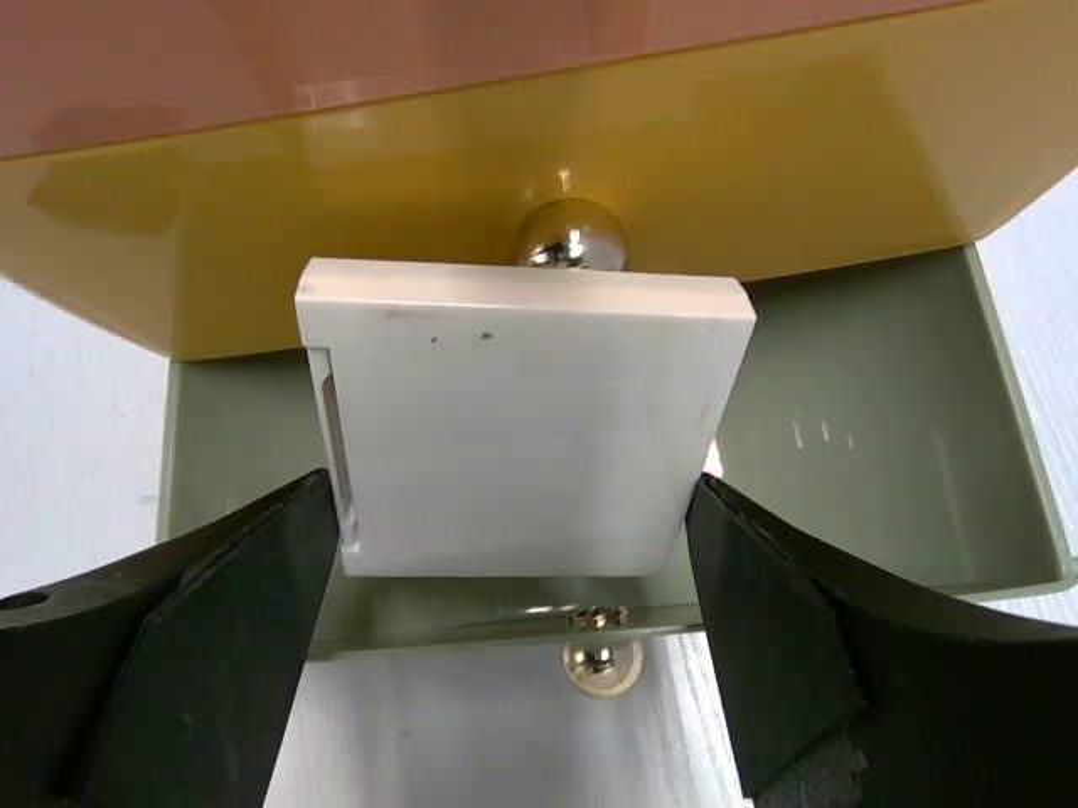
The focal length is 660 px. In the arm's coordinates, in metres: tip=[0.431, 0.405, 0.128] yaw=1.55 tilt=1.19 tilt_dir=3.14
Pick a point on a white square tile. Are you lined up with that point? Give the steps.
White square tile: at (526, 421)
Where the gripper would land, going straight down: (511, 487)
Gap right in the picture ≈ 0.006 m
Gap up in the picture ≈ 0.006 m
Picture right, in the arm's axes = (cos(yaw), sin(yaw)) = (cos(1.55), sin(1.55)) = (0.021, 1.000)
Picture up, in the arm's axes = (-sin(yaw), cos(yaw)) = (-1.000, 0.021)
Move = gap right × picture right + gap up × picture up = 0.006 × (0.021, 1.000) + 0.006 × (-1.000, 0.021) = (-0.006, 0.006) m
Target = tip + move = (0.431, 0.405) + (-0.006, 0.006) = (0.425, 0.411) m
Length of the move = √((-0.006)² + 0.006²) = 0.008 m
Lined up (within 0.02 m)? 0.008 < 0.02, so yes
